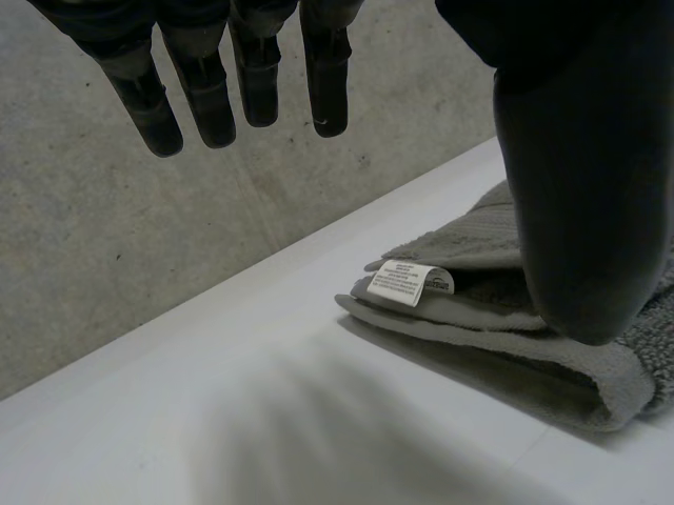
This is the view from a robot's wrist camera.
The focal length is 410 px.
Looking through the camera, pixel (204, 220) is about 61.5 centimetres away.
In this image, the depth of pixel (511, 486) is roughly 19.7 centimetres.
Pixel (136, 404) is at a depth of 39.9 centimetres.
In this image, pixel (201, 346) is behind pixel (272, 453) by roughly 18.7 centimetres.
Pixel (225, 219) sits 62.9 centimetres from the camera.
The vector from pixel (225, 219) to pixel (170, 424) has a length of 34.4 centimetres.
In camera coordinates, pixel (170, 424) has a depth of 35.0 centimetres.
Between pixel (204, 220) and pixel (201, 346), the distance is 22.3 centimetres.
